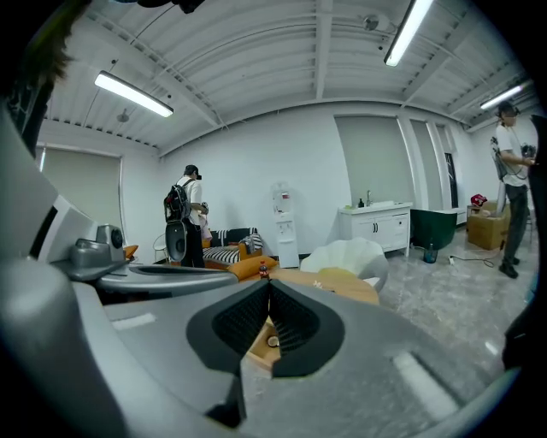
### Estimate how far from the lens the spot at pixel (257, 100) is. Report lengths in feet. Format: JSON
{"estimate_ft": 5.8}

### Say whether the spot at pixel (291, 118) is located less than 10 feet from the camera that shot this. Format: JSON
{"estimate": true}

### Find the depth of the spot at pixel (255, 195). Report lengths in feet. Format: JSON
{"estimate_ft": 7.1}

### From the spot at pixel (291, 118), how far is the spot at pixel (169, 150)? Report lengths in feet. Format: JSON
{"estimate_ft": 9.2}

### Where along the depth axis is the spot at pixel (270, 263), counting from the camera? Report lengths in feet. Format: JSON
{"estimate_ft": 3.2}

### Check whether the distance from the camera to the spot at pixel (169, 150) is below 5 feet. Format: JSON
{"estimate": false}

